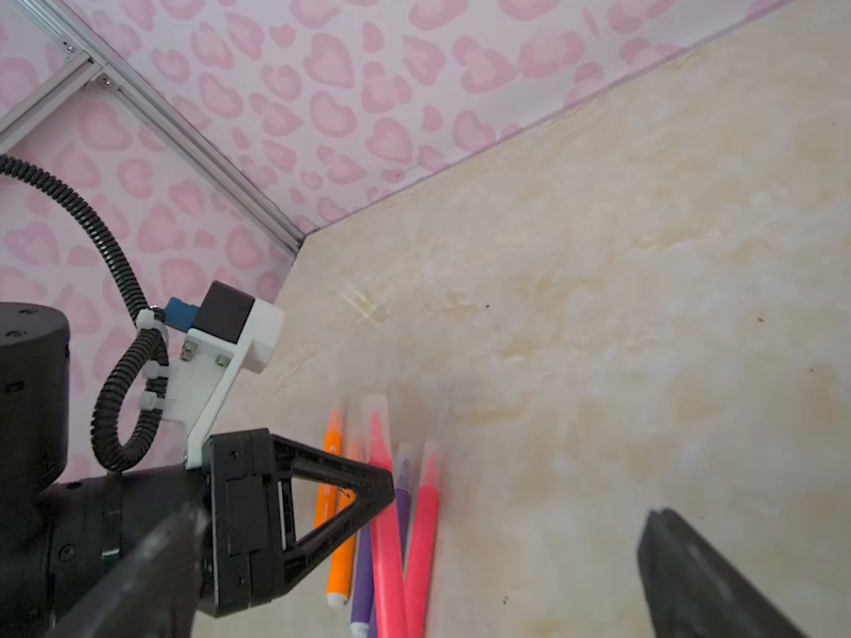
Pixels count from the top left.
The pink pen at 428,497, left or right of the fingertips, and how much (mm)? right by 8
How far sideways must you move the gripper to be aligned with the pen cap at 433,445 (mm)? right by 12
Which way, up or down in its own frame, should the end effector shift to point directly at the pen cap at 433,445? down
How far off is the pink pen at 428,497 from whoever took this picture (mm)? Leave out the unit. 372
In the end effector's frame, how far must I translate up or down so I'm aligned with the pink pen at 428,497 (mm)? down by 228
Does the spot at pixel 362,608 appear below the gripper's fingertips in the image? yes
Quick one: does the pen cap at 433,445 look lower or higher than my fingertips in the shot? higher
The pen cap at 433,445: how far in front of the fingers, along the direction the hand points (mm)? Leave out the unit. 237
